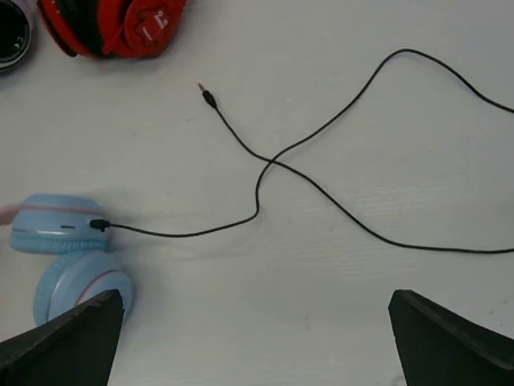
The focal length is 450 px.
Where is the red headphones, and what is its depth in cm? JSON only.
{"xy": [125, 13], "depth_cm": 40.6}
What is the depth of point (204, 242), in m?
0.421
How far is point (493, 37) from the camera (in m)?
0.392
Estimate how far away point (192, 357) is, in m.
0.405
